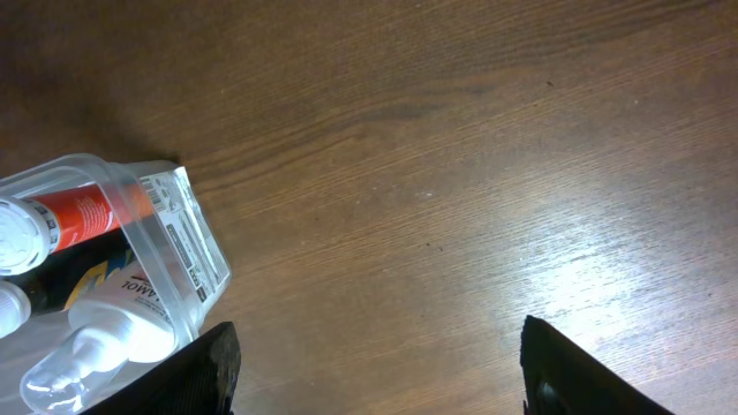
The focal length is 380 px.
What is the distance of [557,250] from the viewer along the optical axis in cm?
30.3

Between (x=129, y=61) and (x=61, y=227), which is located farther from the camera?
(x=129, y=61)

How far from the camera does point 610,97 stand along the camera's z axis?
10.88 inches

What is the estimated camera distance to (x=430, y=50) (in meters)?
0.271

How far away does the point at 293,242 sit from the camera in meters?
0.304

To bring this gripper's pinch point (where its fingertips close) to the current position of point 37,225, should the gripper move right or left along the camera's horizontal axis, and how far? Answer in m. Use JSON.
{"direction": "left", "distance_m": 0.139}

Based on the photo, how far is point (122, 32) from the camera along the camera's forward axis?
0.271 m

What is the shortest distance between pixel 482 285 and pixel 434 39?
196 millimetres

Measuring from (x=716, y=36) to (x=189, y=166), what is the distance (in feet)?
1.312

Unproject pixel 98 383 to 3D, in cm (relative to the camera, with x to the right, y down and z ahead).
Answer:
(-13.5, 9.0, 18.7)

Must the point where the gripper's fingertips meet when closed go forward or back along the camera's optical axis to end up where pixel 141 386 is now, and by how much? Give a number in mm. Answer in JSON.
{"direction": "back", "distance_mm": 30}

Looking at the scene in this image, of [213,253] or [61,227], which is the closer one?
[61,227]

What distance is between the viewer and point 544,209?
29.6cm

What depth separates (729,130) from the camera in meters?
0.280

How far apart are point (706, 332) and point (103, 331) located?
44.9 cm

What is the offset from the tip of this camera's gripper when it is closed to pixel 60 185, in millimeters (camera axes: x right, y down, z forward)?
(-160, -46, 100)

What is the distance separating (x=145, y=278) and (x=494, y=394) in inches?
11.79

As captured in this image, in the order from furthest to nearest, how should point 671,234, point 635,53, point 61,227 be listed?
point 671,234
point 635,53
point 61,227

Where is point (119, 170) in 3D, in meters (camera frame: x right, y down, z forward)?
(-0.139, -0.020, 0.210)

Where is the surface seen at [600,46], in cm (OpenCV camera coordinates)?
(17.0, -11.6, 26.9)

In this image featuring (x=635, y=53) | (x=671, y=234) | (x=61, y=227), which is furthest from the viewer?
(x=671, y=234)

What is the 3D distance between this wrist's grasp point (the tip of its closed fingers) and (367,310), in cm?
22.9

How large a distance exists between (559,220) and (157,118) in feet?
1.064

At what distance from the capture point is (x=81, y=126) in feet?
0.939

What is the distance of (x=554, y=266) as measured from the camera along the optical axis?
30.6 cm

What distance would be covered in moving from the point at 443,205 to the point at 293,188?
0.119 metres

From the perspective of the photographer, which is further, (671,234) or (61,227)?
(671,234)
